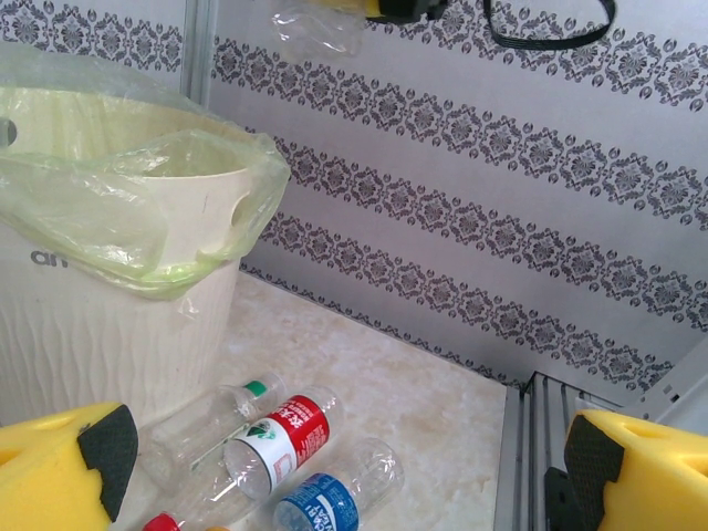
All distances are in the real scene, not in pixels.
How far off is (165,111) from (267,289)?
1.171ft

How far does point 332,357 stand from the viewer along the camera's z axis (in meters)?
0.642

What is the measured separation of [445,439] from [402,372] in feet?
0.416

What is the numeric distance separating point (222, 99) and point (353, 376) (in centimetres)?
54.3

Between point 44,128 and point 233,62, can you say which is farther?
point 233,62

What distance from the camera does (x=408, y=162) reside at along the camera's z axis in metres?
0.693

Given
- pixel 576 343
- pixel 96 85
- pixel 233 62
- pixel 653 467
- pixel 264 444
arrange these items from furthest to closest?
pixel 233 62 → pixel 576 343 → pixel 96 85 → pixel 264 444 → pixel 653 467

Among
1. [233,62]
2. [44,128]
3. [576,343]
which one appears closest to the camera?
[44,128]

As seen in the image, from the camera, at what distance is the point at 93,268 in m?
0.299

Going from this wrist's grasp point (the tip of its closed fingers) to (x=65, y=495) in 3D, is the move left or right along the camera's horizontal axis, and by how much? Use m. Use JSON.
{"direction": "left", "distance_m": 0.049}

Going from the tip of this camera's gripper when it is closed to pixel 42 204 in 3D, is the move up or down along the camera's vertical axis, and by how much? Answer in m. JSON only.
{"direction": "up", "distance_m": 0.074}

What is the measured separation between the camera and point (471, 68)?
24.14 inches

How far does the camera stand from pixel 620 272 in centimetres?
62.6

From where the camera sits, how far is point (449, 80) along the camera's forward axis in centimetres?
63.0

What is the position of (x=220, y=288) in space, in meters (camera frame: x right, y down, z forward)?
(-0.115, 0.017, 0.399)

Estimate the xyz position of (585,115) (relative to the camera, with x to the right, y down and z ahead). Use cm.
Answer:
(32.1, -20.6, 57.9)

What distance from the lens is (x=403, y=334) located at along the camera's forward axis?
80.2 centimetres

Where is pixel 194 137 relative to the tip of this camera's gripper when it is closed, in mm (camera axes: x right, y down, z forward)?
(-103, -122, 197)

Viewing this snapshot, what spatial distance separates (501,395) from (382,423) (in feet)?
0.706

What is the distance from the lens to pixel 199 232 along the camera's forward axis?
33.4 cm

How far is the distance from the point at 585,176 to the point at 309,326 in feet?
1.512

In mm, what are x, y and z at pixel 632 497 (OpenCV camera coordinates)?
(49, 39, 73)

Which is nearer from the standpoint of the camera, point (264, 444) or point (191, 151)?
point (191, 151)

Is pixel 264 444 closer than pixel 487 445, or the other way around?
pixel 264 444

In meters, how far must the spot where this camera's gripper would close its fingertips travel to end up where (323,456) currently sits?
0.429

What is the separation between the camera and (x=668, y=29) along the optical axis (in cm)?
51.8

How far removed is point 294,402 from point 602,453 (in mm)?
408
